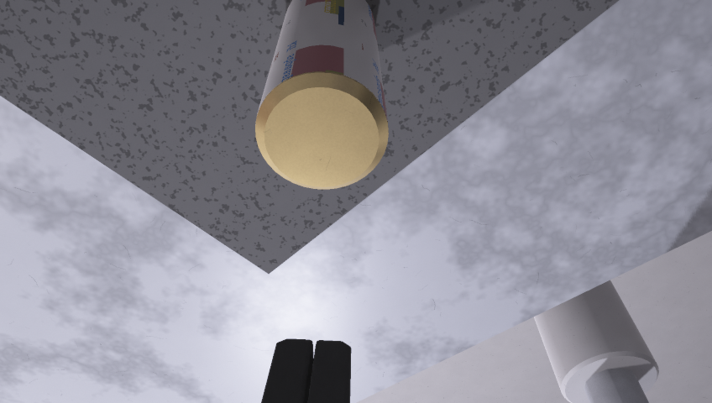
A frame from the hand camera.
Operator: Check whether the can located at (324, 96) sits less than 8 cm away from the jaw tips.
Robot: No
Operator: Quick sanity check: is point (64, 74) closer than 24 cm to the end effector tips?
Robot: No
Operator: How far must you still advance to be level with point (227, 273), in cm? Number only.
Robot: 24.2
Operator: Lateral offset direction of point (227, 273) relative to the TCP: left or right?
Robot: left
